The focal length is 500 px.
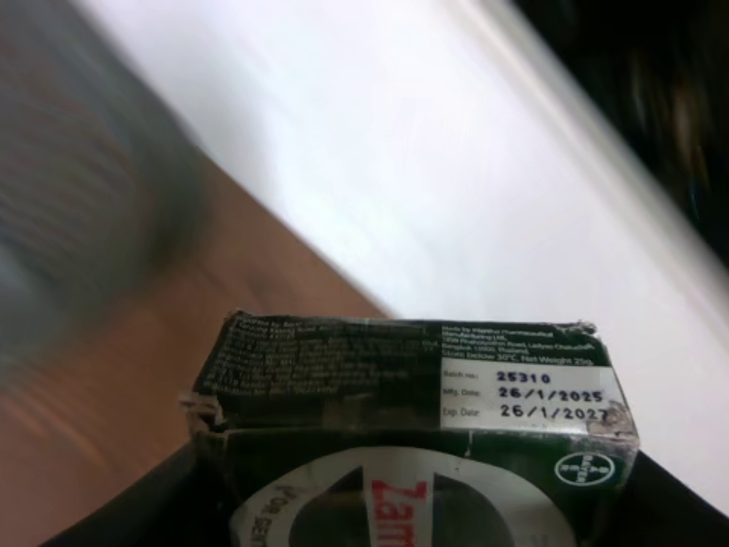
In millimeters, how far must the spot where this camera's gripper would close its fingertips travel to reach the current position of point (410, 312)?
618

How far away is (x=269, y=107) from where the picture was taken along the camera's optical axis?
1.821ft

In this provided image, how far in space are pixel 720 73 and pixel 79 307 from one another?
148.6cm

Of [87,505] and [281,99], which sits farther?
[281,99]

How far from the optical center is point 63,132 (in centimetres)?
54.5

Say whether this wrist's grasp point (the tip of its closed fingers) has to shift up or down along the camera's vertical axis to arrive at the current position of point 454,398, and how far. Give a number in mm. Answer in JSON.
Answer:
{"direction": "up", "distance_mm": 17}

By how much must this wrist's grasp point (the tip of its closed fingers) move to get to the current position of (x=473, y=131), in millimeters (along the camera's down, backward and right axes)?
(-176, -393, 104)

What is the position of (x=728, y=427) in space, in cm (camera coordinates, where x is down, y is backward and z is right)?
(21.2, -64.0, 50.0)

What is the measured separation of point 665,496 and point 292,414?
0.050 meters

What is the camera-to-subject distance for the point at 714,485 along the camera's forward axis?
74.2cm

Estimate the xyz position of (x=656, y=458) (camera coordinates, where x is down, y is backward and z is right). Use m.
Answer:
(0.292, -0.745, 0.462)

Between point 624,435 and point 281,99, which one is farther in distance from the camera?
point 281,99

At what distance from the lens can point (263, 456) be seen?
66 millimetres

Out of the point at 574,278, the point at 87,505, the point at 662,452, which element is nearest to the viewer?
the point at 87,505

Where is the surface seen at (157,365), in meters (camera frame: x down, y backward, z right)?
(0.093, -0.513, -0.209)

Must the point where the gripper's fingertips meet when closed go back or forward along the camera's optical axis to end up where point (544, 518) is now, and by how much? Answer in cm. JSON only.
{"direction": "back", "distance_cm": 2.8}

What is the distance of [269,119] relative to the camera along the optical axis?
0.566m

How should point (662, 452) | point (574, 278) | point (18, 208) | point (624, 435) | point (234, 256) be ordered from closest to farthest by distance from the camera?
1. point (624, 435)
2. point (18, 208)
3. point (574, 278)
4. point (234, 256)
5. point (662, 452)

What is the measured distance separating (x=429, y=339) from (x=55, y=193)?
21.85 inches

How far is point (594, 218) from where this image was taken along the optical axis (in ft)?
1.646

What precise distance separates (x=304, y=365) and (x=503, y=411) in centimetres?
2.9

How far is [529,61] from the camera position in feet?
1.463

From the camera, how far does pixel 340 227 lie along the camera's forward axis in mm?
643

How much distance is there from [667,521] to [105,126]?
647 millimetres

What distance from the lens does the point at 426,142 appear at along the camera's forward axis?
51.4 cm

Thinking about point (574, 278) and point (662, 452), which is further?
point (662, 452)

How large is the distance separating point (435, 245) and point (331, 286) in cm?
16.3
